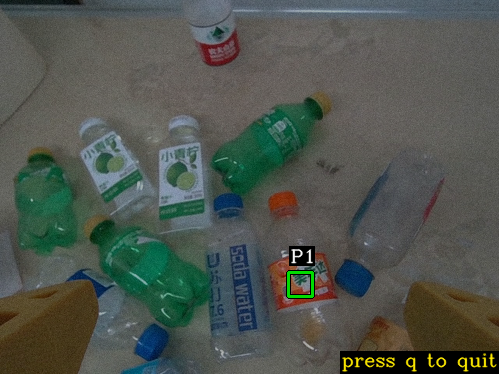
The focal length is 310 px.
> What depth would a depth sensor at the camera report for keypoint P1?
around 264 mm
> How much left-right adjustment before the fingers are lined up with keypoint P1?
43 mm right
